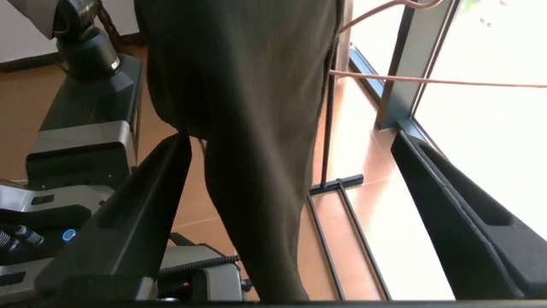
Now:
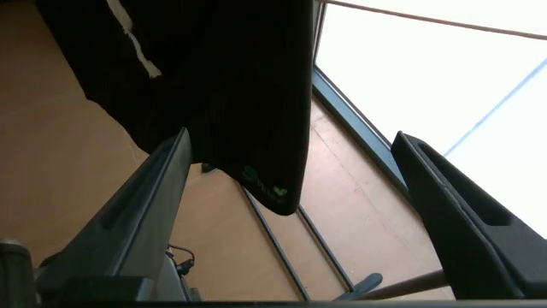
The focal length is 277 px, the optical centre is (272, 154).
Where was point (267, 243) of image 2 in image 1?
[331, 287]
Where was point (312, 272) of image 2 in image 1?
out of view
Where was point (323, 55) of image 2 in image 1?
[424, 108]
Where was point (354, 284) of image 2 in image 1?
out of view
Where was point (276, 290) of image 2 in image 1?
out of view
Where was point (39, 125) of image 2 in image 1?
[162, 133]
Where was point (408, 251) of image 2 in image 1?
out of view
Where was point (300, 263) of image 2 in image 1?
out of view
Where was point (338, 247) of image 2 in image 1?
out of view
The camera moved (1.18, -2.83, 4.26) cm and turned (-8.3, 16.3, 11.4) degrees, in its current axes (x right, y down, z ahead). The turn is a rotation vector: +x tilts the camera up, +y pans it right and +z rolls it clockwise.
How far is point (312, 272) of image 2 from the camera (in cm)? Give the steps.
In image 1: out of view, so can't triangulate
Depth by eye ≈ 103.5 cm
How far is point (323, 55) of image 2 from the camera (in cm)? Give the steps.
In image 1: (424, 108)
Lens distortion: small
With the camera's turn undone = (424, 108) rotated by (8.3, -16.3, -11.4) degrees = (323, 52)
Disparity in y = 52 - 55 = -3 px, too small to triangulate
Depth by eye ≈ 148.7 cm
